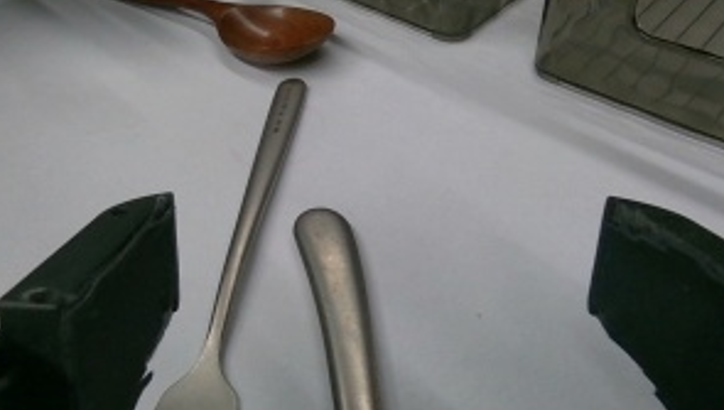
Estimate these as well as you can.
In this image, the depth of pixel (344, 119) is roughly 21 cm.
Pixel (192, 33) appears at a camera distance of 27 cm.
distance from pixel (344, 119) to pixel (435, 42) is roughly 6 cm
From the camera's viewpoint, the farther of pixel (450, 327) and pixel (631, 47) is pixel (631, 47).
The range from the camera to pixel (131, 182) is 20 cm.
